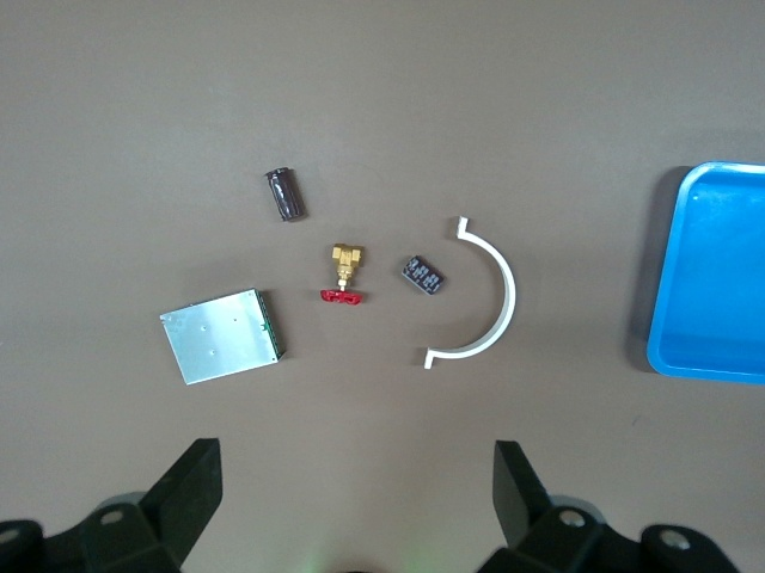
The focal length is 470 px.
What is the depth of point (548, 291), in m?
0.595
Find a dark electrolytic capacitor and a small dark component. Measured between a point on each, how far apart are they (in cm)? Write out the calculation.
Dark electrolytic capacitor: pixel (282, 184), depth ≈ 56.0 cm
Small dark component: pixel (418, 269), depth ≈ 57.3 cm
Gap across the image ≈ 19.5 cm
Depth gap = 57.3 - 56.0 = 1.3 cm
Distance = √(gap across the image² + depth gap²) = √(19.5² + 1.3²) = 19.5 cm
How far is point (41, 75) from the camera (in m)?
0.565
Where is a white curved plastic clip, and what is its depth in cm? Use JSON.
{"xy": [503, 321], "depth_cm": 58.0}
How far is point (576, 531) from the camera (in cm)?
10.0
